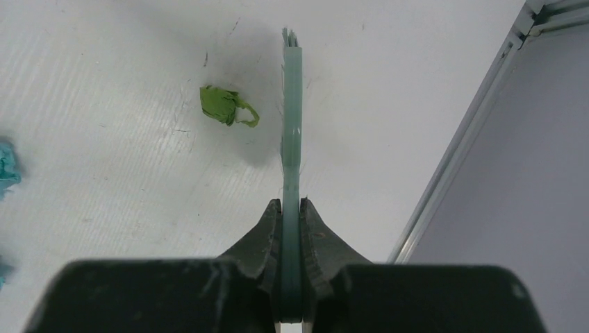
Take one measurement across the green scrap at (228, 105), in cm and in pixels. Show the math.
Real size ≈ 2.9 cm
Edges: (224, 122), (232, 92)
Size in pixels = √((232 − 224)² + (122 − 92)²) = 31 px
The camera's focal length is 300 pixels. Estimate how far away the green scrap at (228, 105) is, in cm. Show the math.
Depth = focal length × real size ÷ size in pixels = 300 × 2.9 ÷ 31 = 28.1 cm
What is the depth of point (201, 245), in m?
0.305
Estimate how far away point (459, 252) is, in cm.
36.1
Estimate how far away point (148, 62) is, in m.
0.260
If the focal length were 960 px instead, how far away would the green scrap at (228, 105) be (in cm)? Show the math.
Depth = focal length × real size ÷ size in pixels = 960 × 2.9 ÷ 31 = 89.8 cm
